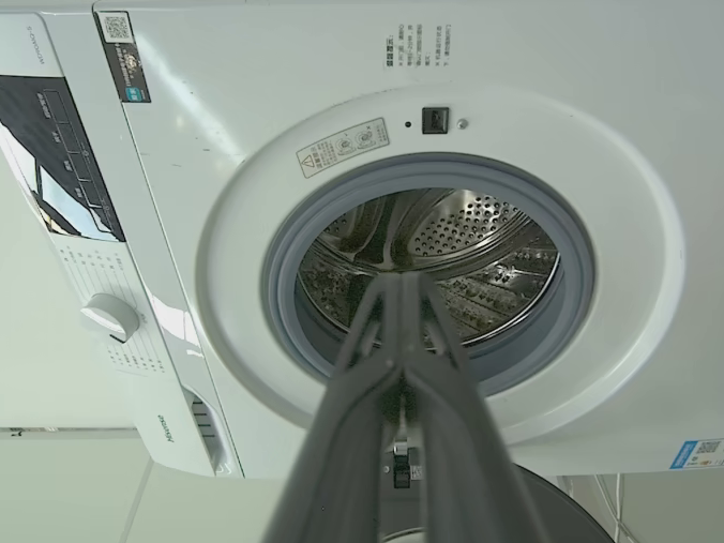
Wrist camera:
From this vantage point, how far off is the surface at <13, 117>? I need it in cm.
I'd say 44.4cm.
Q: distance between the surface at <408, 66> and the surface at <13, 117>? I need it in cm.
Close to 32.7cm.
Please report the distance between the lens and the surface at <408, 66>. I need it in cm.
About 38.2cm.
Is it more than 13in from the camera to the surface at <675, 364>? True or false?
True
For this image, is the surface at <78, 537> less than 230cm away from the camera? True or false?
True
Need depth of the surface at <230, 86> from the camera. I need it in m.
Roughly 0.401m from the viewpoint.
